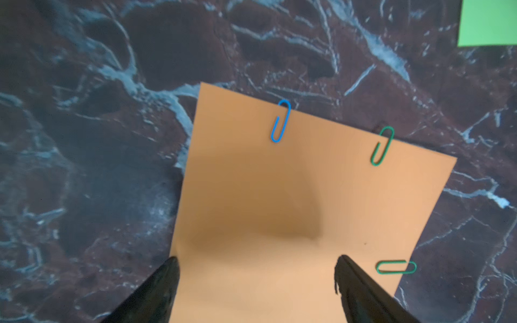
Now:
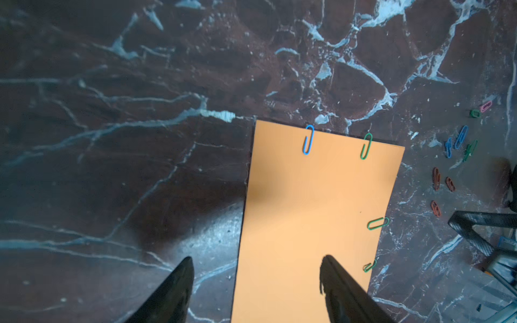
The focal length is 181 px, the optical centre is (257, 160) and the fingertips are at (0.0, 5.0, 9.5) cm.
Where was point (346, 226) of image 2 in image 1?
out of view
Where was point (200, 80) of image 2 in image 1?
[500, 170]
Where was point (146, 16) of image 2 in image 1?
[493, 116]
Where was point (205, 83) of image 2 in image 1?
[502, 173]
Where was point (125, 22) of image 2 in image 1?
[479, 118]
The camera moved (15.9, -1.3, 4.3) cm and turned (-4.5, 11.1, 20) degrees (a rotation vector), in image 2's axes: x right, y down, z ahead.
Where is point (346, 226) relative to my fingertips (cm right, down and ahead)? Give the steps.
In image 1: out of view, so can't triangulate
Depth: about 16.6 cm
Right of the camera: about 8.1 cm
Down from the camera: about 5.7 cm
From the fingertips = (right, down, depth) - fingertips = (8.1, 5.7, 16.6) - (0.0, 5.0, 9.5) = (8.1, 0.7, 7.1) cm
Between the fingers? no
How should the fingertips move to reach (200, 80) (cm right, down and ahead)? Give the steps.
In image 1: (500, 170)
Lens distortion: small
With the camera's turn undone = (500, 170) rotated by (4.5, -11.1, -20) degrees = (413, 92)
Shift in x = 413 - 200 = 213 px
Pixels from centre = 413 - 257 = 156 px
Depth = (focal length * move right - pixels from centre * move ahead) / shift = (181 * 15.9 - 156 * 4.3) / 213 = (2877.9 - 670.8) / 213 = 2207.1 / 213 = 10.4 cm
Right of the camera: about -3.3 cm
Down from the camera: about -4.3 cm
From the fingertips = (right, down, depth) - fingertips = (-3.3, -4.3, 10.4) - (0.0, 5.0, 9.5) = (-3.3, -9.3, 0.9) cm
Between the fingers? no
